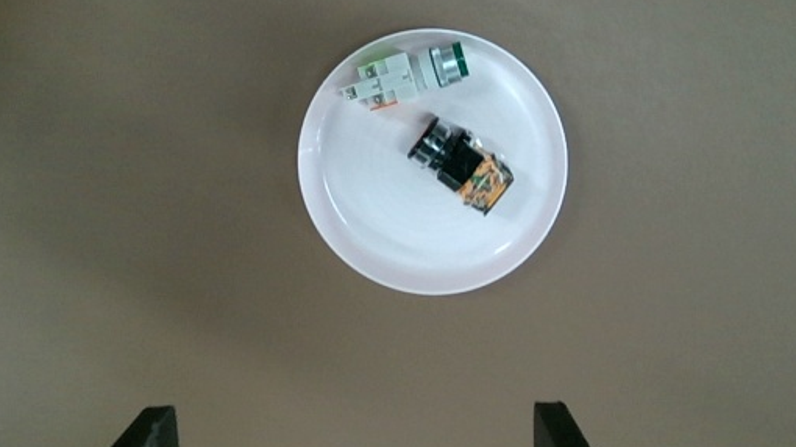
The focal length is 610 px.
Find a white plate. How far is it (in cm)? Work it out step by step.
Pixel: (383, 211)
Endpoints: (337, 66), (526, 255)
Size in pixels = sqrt((526 - 337)^2 + (255 - 66)^2) = 267 px
Actual size ≈ 18.4 cm
Depth = focal length * actual size / size in pixels = 610 * 18.4 / 267 = 42.0 cm
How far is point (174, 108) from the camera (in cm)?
44.8
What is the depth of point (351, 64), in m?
0.408
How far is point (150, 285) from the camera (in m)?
0.486
